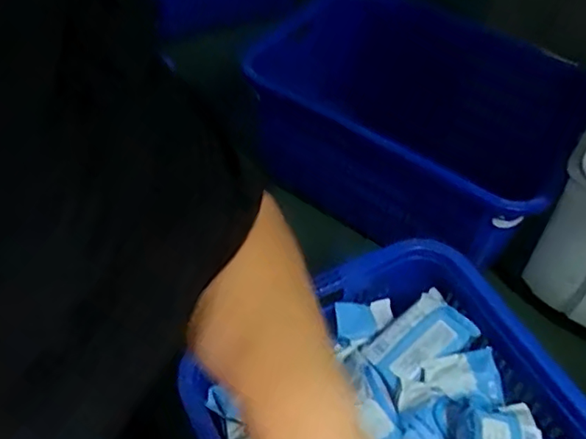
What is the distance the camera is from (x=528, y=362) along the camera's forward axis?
81.5 centimetres

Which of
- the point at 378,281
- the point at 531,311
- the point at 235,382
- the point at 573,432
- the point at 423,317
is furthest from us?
the point at 531,311

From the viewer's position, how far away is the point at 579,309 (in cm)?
112.5

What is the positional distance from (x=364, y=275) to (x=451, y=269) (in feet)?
0.523

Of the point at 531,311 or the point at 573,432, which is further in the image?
the point at 531,311

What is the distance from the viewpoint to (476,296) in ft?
2.933

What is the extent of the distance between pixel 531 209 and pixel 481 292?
20.8 centimetres

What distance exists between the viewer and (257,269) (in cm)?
32.3

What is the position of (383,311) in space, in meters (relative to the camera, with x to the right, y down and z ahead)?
(0.156, 0.157, 0.953)

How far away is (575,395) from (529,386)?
6.6 centimetres

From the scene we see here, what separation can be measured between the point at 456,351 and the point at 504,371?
0.097 m

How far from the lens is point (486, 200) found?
100.4 cm

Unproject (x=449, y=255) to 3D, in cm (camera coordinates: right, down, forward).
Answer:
(26.1, 6.1, 92.7)

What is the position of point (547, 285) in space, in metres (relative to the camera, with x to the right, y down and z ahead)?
(0.533, 0.138, 1.165)

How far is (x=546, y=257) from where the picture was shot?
1118 millimetres

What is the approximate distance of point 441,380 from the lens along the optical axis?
2.741 ft

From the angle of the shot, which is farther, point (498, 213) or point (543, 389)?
point (498, 213)

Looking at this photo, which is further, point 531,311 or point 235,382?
point 531,311

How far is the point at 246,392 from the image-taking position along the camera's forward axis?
0.281 m

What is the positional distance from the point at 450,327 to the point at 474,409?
0.188 m

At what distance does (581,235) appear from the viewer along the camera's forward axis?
100.1cm

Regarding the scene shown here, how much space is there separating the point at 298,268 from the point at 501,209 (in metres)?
0.757

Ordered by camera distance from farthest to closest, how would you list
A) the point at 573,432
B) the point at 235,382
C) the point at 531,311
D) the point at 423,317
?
the point at 531,311 > the point at 423,317 > the point at 573,432 > the point at 235,382
